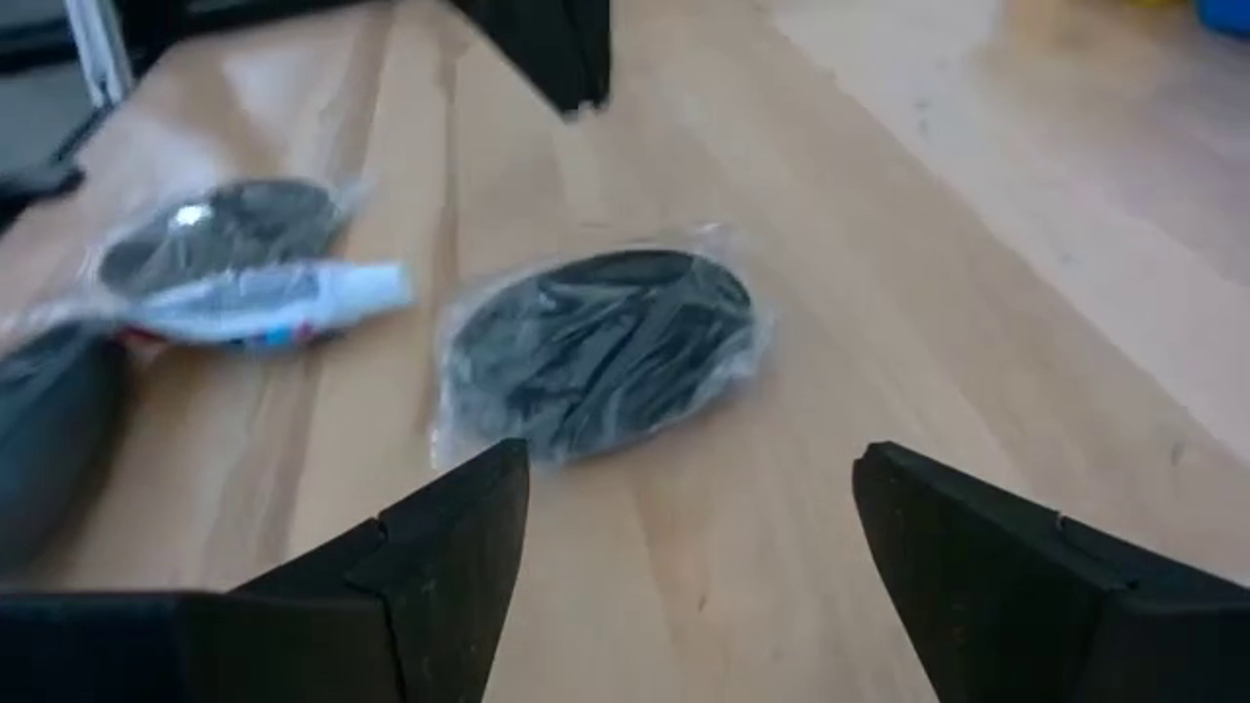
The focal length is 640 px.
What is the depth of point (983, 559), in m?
0.07
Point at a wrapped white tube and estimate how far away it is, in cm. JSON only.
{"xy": [274, 303], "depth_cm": 21.1}
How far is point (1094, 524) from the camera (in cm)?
14.3
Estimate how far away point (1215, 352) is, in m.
0.17
